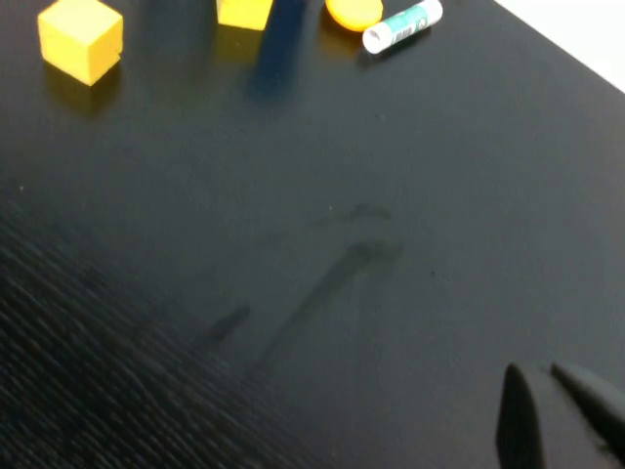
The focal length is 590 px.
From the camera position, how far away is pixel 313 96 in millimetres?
450

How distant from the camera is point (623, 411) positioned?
93 mm

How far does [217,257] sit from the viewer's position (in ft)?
1.180

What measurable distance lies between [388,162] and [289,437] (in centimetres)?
21.6

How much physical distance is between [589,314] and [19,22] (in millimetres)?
442

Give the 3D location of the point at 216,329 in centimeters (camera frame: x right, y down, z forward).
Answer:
(-5.1, 5.1, 33.8)

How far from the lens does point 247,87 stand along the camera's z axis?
1.417ft

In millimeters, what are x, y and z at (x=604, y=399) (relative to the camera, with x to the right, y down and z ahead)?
(49, 26, 97)

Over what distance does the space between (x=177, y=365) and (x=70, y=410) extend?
0.184ft

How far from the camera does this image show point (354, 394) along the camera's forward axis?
0.345 meters

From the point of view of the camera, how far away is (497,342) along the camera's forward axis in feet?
1.284

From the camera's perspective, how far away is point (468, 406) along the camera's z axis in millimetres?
362

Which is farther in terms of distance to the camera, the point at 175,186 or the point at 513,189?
the point at 513,189

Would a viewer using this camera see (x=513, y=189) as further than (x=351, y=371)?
Yes

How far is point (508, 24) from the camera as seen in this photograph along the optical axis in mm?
576

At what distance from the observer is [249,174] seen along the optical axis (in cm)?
39.6

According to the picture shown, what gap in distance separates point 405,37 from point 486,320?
0.263 meters

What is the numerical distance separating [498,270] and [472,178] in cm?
8.0

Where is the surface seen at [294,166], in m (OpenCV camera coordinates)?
(-0.007, -0.053, 0.411)

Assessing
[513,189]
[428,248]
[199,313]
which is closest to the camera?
[199,313]

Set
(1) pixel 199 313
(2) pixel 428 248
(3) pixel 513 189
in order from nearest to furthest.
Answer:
(1) pixel 199 313
(2) pixel 428 248
(3) pixel 513 189

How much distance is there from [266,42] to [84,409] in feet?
0.980

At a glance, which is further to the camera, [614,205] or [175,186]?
[614,205]
